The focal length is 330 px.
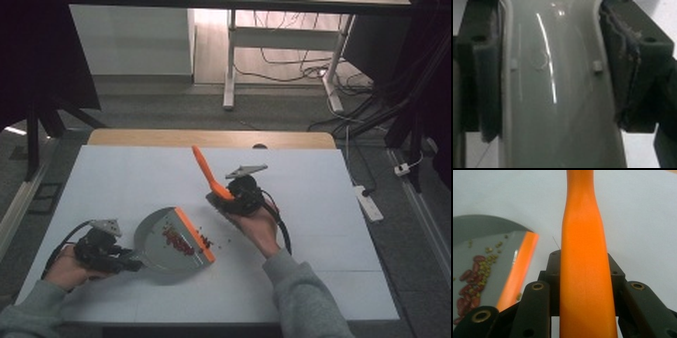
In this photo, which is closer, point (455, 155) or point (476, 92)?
point (455, 155)

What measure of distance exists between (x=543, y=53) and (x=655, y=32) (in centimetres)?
3.0

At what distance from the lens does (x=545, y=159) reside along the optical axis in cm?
8.3

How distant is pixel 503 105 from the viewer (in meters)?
0.087

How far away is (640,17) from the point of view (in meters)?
0.094

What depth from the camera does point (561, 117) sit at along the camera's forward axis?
0.087m

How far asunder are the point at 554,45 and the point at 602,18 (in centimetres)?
1.8

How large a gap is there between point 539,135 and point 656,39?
0.124ft

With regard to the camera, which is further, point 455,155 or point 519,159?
point 519,159

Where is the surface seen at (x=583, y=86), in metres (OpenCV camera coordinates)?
(0.005, 0.000, 0.092)

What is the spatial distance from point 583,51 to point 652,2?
3.02 inches

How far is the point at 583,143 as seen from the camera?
0.086 meters

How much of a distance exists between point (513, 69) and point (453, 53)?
0.017 metres

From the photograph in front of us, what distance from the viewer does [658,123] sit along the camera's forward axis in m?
0.089

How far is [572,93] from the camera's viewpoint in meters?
0.090

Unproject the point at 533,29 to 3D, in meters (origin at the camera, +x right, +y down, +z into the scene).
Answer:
(-0.009, -0.016, 0.095)

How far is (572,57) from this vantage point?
94 mm

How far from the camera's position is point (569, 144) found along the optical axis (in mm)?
85

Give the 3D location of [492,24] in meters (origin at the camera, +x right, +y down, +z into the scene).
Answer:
(-0.020, -0.016, 0.087)

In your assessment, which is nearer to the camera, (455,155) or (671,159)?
(455,155)
